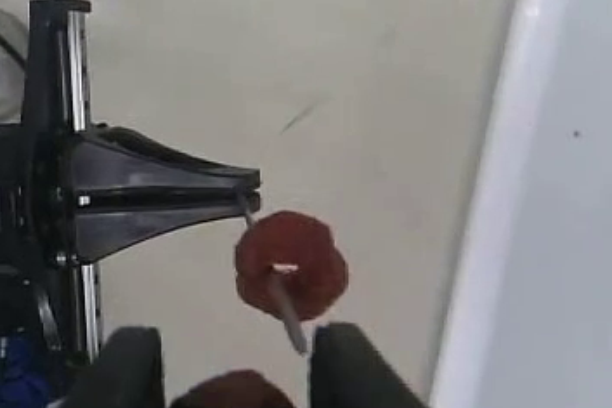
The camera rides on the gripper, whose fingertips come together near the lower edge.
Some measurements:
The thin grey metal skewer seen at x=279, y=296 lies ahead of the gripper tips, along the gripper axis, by 11 millimeters.
